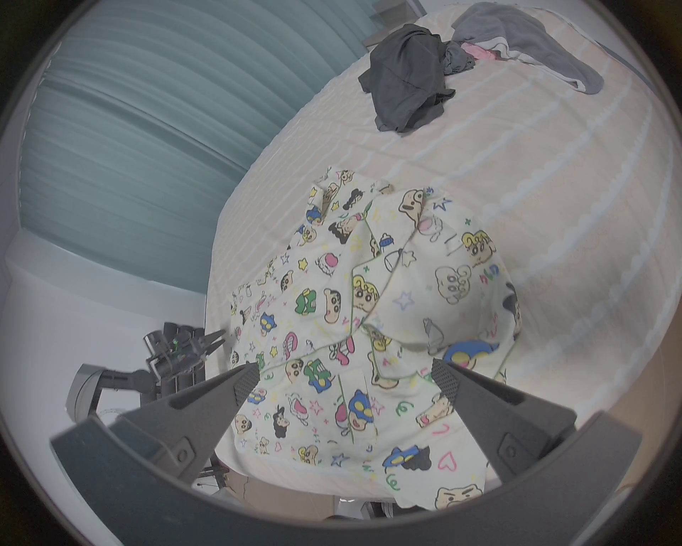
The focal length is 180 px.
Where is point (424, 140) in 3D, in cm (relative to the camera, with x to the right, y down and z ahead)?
(14.0, -21.9, 24.8)

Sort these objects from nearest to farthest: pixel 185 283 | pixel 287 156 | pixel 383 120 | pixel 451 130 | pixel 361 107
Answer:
pixel 451 130 → pixel 383 120 → pixel 361 107 → pixel 287 156 → pixel 185 283

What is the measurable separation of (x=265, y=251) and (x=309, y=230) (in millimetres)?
203

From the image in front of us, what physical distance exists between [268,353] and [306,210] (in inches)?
11.37

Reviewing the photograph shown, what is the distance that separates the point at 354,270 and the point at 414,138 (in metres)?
0.257

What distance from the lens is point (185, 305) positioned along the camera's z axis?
176.1cm

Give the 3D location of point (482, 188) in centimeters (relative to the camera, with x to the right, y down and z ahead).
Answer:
(17.3, -10.3, 17.8)

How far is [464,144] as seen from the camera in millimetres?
203

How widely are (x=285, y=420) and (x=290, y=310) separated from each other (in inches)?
7.79

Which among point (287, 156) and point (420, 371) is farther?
point (287, 156)

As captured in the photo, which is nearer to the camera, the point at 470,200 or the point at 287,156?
the point at 470,200

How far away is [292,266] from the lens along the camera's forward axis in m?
0.348

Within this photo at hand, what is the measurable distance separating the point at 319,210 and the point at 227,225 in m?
0.818

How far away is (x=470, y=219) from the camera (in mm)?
172

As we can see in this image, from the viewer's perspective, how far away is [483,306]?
14.0 centimetres

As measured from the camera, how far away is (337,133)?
43.5 cm

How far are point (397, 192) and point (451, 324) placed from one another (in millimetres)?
168

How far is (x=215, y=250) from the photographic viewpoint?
93.2cm

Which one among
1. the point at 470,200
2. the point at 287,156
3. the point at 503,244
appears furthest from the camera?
the point at 287,156

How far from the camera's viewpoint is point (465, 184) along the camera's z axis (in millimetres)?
192

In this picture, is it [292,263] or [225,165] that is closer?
[292,263]

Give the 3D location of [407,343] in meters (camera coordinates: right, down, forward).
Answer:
(0.071, 0.074, 0.182)

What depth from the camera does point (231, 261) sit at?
2.134ft
